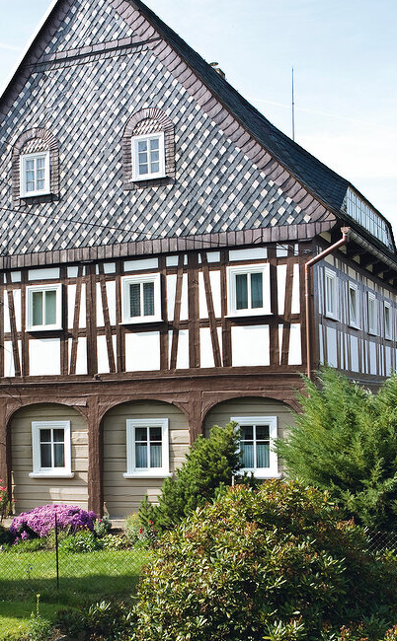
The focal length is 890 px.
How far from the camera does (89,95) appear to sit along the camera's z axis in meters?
21.4

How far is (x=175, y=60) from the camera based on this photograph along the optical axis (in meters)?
20.4

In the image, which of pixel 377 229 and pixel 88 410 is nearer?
pixel 88 410

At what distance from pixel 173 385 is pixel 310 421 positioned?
605cm

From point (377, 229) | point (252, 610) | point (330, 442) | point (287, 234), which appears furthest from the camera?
point (377, 229)

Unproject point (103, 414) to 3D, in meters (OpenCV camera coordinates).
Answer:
(-2.20, 2.18, 20.48)

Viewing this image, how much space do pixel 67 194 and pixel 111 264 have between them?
84.5 inches

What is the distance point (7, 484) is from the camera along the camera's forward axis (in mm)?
21335

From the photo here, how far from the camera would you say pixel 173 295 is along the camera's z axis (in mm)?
19977

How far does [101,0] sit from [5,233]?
19.6 feet

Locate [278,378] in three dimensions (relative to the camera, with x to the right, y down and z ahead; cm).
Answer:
(168, 121, 1879)

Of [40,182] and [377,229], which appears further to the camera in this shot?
[377,229]

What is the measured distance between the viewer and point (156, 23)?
69.0 feet

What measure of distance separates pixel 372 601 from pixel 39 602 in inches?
216

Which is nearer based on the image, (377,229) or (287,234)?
(287,234)

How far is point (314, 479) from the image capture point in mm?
13521

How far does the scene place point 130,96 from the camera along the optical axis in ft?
68.5

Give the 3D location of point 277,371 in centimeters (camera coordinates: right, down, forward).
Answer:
(164, 107, 1878)

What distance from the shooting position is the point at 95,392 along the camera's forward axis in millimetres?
20553

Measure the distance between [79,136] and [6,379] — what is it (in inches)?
240

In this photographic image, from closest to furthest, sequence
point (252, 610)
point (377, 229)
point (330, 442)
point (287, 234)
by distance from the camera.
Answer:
point (252, 610) → point (330, 442) → point (287, 234) → point (377, 229)

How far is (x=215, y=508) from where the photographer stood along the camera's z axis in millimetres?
9045

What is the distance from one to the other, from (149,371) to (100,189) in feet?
14.6
